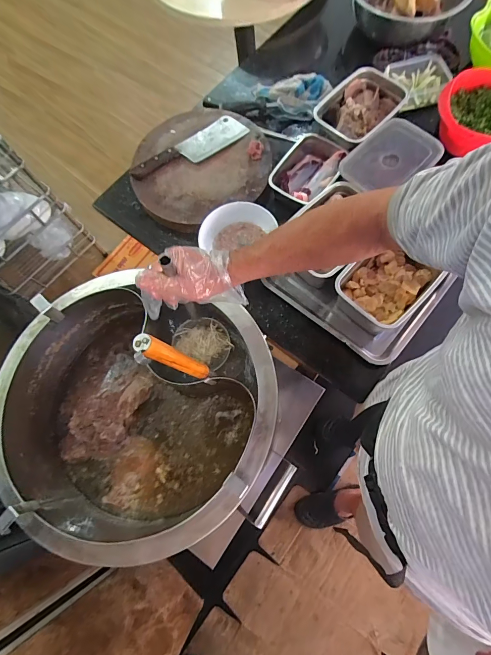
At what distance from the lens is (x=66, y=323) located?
0.670m

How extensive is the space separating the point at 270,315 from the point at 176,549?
45.1 cm

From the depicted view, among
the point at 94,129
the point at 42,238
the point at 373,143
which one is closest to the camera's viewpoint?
the point at 373,143

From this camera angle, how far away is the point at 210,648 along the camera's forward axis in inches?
40.94

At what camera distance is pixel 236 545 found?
1153 mm

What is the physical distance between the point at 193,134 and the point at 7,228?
73.6 cm

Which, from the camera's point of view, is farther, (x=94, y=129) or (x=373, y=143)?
(x=94, y=129)

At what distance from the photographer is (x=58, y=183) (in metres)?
1.589

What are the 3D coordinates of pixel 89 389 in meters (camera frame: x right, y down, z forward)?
(-0.326, 0.133, 0.727)

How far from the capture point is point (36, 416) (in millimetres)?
656

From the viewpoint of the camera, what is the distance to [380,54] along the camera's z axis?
896mm

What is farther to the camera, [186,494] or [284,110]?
[284,110]

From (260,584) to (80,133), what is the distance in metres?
2.081

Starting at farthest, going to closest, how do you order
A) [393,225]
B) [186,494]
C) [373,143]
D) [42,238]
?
[42,238], [373,143], [186,494], [393,225]

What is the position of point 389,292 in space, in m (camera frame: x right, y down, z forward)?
(0.306, -0.072, 0.689)

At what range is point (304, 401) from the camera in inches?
41.96

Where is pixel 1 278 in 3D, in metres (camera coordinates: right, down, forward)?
(-0.896, -0.180, 1.313)

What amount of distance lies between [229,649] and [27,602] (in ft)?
2.313

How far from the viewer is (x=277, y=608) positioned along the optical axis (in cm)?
107.5

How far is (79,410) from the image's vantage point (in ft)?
2.326

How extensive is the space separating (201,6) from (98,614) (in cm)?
155.6

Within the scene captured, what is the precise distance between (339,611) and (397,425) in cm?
115.2
